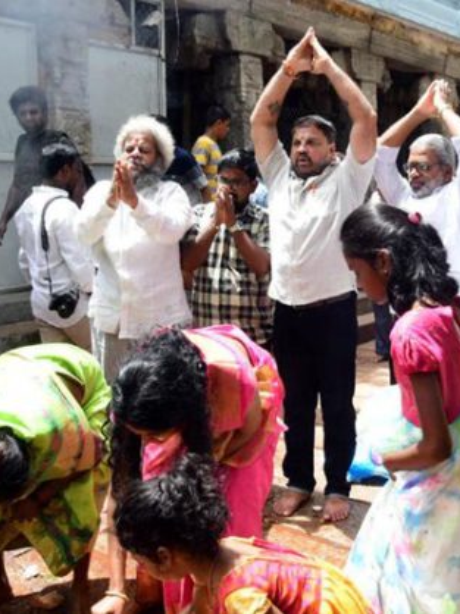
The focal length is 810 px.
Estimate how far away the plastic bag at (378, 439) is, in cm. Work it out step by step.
Edges: (394, 385), (377, 484)
True span: about 30.2 cm
Span in the image = sqrt((394 - 377)^2 + (484 - 385)^2) = 100 px
Depth = focal length * true span / span in the image = 810 * 30.2 / 100 = 244.6 cm
